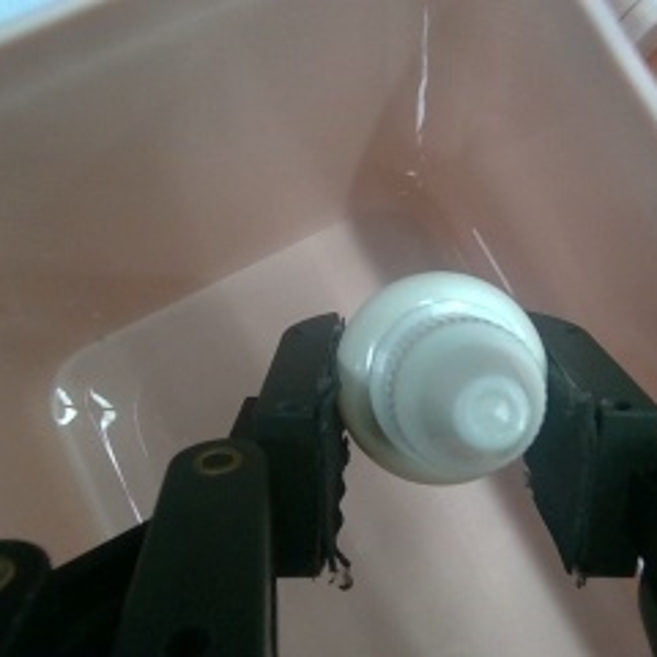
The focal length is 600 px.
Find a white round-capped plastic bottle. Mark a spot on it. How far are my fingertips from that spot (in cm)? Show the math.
Where the fingertips would meet: at (426, 362), depth ≈ 11.2 cm
White round-capped plastic bottle: at (442, 354), depth ≈ 7.9 cm
Ahead = object depth - fingertip depth = 7.9 - 11.2 = -3.3 cm
Right of the fingertips ≈ -0.1 cm
Down from the fingertips ≈ -0.3 cm
Distance = sqrt(ahead^2 + right^2 + down^2) = sqrt((-3.3)^2 + (-0.1)^2 + (-0.3)^2) = 3.3 cm
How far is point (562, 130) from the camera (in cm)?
11.1
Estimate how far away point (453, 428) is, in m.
0.077
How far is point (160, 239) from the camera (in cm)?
16.2
